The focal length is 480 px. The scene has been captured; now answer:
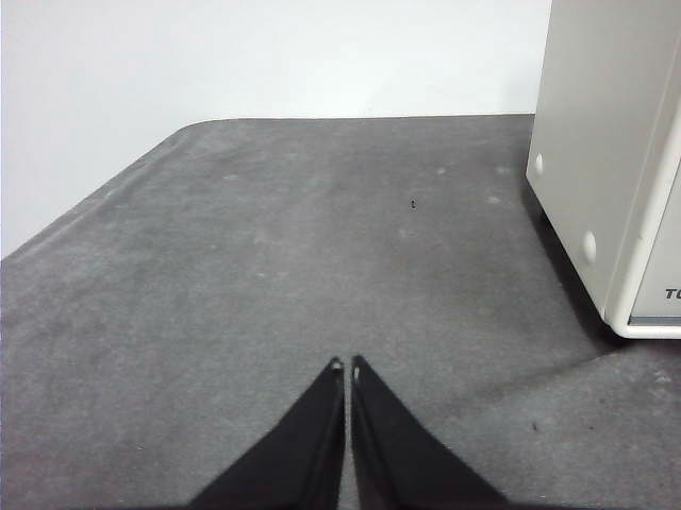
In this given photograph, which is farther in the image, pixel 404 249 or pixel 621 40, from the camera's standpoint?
pixel 404 249

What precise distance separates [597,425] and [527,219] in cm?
22.2

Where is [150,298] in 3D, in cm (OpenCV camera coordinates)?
(-14.7, 3.2, 36.1)

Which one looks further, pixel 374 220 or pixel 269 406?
pixel 374 220

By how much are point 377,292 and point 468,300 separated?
0.07 metres

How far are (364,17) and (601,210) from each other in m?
0.49

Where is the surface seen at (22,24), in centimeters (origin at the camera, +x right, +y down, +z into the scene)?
(-45.4, -32.2, 67.0)

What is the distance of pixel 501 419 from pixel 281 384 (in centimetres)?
12.3

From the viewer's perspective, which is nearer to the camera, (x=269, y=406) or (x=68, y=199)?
(x=269, y=406)

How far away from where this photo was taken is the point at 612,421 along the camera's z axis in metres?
0.25

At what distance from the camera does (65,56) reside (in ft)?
2.27

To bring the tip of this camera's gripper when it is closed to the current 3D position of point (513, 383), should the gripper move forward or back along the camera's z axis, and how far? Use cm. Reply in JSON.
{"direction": "forward", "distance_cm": 14.0}

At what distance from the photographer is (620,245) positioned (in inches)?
9.59

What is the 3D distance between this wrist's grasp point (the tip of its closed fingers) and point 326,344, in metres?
0.18

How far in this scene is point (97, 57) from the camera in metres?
0.69

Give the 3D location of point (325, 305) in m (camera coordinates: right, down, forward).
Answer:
(-0.017, 0.035, 0.342)

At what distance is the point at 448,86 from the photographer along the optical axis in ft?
2.24

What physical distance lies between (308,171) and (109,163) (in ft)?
1.32

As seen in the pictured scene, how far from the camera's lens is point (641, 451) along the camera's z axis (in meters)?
0.23

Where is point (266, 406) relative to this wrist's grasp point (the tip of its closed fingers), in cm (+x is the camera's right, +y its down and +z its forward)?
(-4.5, 5.7, 13.5)

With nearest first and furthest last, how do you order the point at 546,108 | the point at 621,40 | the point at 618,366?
1. the point at 621,40
2. the point at 618,366
3. the point at 546,108

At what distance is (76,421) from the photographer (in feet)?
0.88

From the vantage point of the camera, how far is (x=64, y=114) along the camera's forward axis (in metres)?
0.73

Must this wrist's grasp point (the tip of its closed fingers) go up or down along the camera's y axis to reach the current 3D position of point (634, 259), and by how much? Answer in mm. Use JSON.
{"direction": "up", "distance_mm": 25}

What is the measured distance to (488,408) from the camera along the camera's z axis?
0.26 metres

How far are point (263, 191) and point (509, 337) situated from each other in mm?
308

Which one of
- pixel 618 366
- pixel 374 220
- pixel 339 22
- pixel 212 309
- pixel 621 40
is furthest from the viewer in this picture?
pixel 339 22
